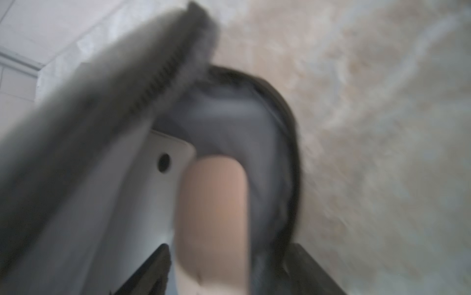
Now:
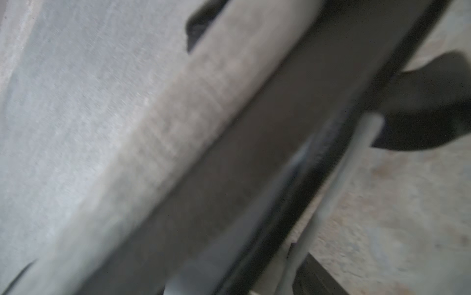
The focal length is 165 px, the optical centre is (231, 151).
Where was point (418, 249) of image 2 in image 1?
out of view
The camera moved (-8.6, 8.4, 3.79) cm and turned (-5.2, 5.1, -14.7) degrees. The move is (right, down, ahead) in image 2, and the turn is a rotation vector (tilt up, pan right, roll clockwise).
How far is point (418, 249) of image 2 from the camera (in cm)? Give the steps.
Match in image 1: out of view, so can't triangulate
Depth by eye ≈ 8.4 cm
